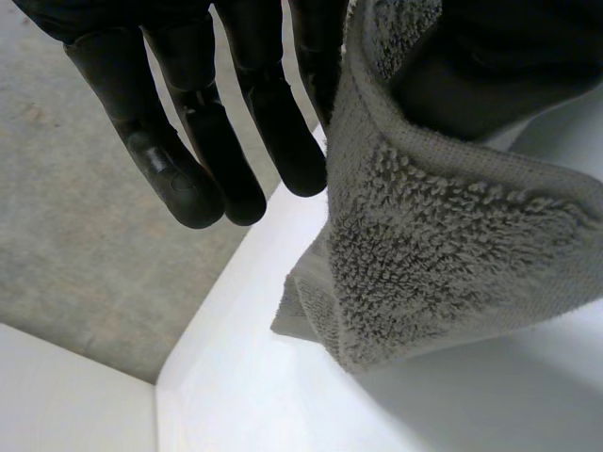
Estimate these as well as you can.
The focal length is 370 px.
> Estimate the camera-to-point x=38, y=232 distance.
614mm
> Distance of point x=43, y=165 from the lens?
608mm
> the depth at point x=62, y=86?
605mm
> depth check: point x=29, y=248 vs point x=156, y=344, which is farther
point x=156, y=344
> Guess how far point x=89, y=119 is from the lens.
626mm
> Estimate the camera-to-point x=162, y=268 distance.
698mm
